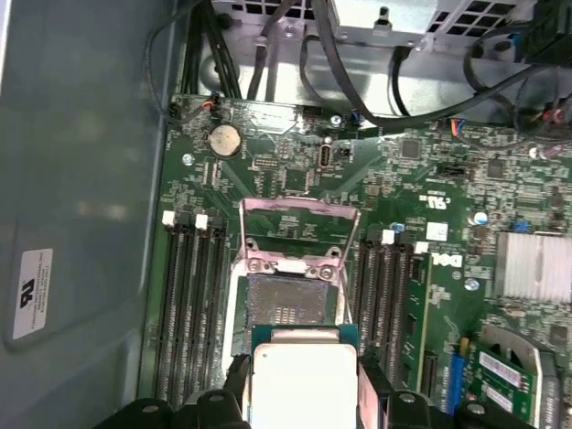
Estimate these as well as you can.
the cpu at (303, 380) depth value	144 mm
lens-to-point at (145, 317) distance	237 mm
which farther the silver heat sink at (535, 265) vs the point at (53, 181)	the silver heat sink at (535, 265)
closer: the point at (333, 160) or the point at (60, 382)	the point at (60, 382)
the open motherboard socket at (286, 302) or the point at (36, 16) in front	the point at (36, 16)
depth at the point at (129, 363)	224 mm
